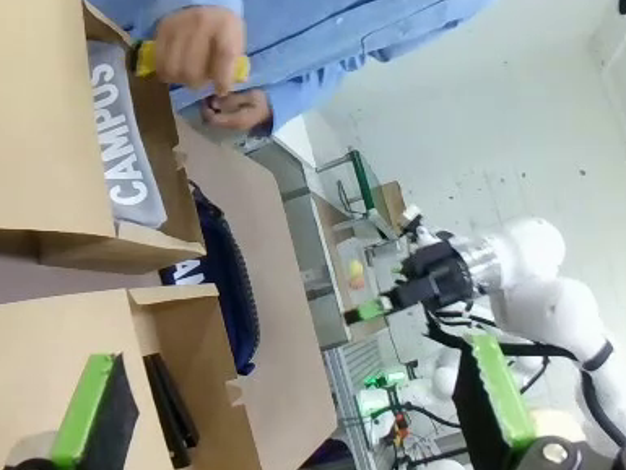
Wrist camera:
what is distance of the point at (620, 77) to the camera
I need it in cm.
331 cm

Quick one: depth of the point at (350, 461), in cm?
220 cm

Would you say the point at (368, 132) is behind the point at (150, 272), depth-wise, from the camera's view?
Yes

